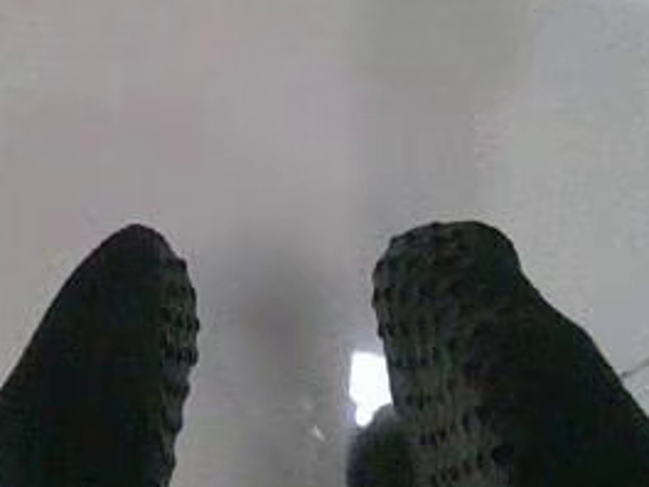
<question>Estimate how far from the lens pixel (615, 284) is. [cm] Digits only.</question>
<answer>66.1</answer>
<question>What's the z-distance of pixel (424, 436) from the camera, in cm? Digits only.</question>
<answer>8.9</answer>
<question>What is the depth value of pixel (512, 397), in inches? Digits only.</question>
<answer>2.9</answer>
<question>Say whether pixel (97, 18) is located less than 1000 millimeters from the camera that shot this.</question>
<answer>Yes</answer>
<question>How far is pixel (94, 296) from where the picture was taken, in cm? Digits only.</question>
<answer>8.4</answer>
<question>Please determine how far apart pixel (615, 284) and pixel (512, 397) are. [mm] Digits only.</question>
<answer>613</answer>
